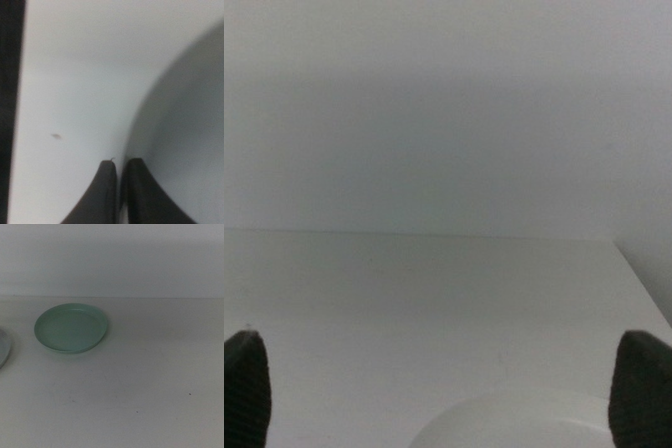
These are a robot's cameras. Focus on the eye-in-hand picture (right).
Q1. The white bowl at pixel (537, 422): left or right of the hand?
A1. right

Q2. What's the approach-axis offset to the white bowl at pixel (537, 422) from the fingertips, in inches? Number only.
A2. 8.0

